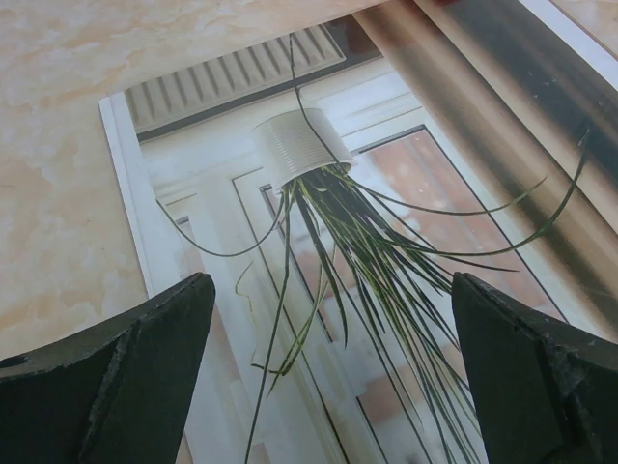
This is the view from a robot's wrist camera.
checking depth order, pixel column 500, row 212 or pixel column 447, row 370 nearer the camera? Answer in a sentence.
Between pixel column 500, row 212 and pixel column 447, row 370, the one that comes first in depth is pixel column 447, row 370.
Give the depth of pixel column 89, row 102 relative to the camera. Answer in a sentence.
Relative to the camera, pixel column 89, row 102 sits at a depth of 0.27 m.
I need to know: is pixel column 547, row 278 nearer the camera than pixel column 468, row 71 is? Reply YES or NO.
YES
Give me the depth of pixel column 147, row 379. Answer in a sentence.
Pixel column 147, row 379 is at a depth of 0.10 m.
Length of the straight line joining pixel column 447, row 370 and pixel column 500, row 212? Answer in a sentence.
Taking depth into account, pixel column 447, row 370 and pixel column 500, row 212 are 0.08 m apart.
